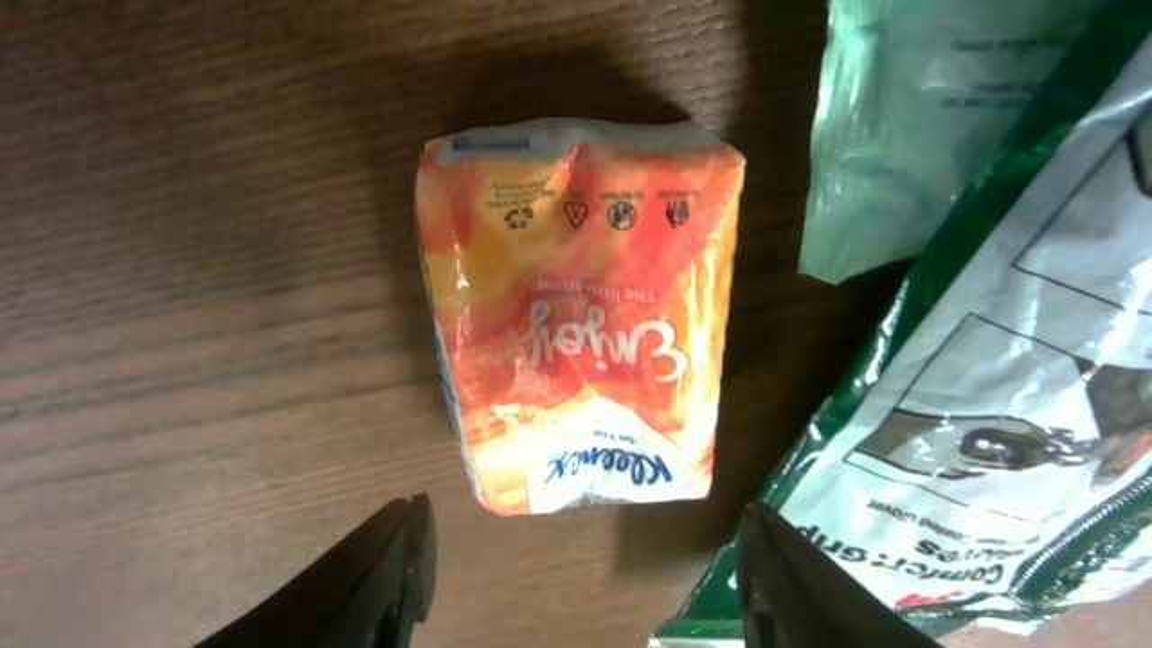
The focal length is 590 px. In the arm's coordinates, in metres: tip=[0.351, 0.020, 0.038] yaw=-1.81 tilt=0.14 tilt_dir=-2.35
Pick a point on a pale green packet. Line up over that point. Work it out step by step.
Pale green packet: pixel (938, 63)
Going straight down, the gripper lands at: (559, 466)
Error right in the picture ≈ 0.058 m
Error up in the picture ≈ 0.069 m
Picture right, in the arm's axes = (cos(yaw), sin(yaw)) = (cos(-1.81), sin(-1.81)) = (-0.237, -0.972)
Picture up, in the arm's axes = (-sin(yaw), cos(yaw)) = (0.972, -0.237)
Move = error right · picture right + error up · picture up = 0.058 · (-0.237, -0.972) + 0.069 · (0.972, -0.237) = (0.053, -0.073) m
New position = tip + move = (0.351, 0.020) + (0.053, -0.073) = (0.404, -0.053) m
Distance to move = √(0.053² + (-0.073)²) = 0.090 m
Already lined up (within 0.02 m)? 0.090 ≥ 0.02, so no
